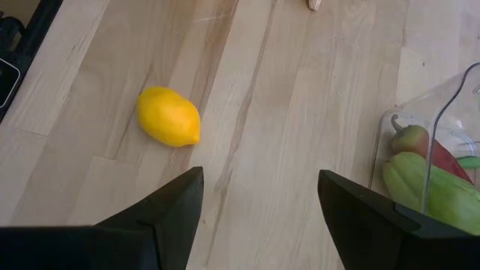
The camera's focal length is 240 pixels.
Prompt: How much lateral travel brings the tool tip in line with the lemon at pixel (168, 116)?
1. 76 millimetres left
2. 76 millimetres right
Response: 1.

